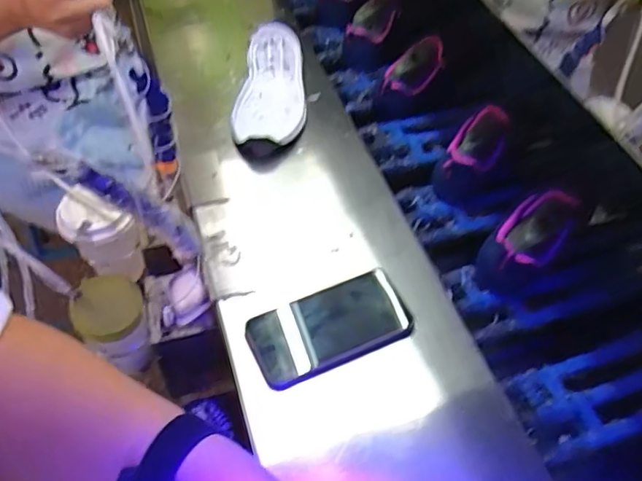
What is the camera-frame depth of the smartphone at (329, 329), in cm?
55.5
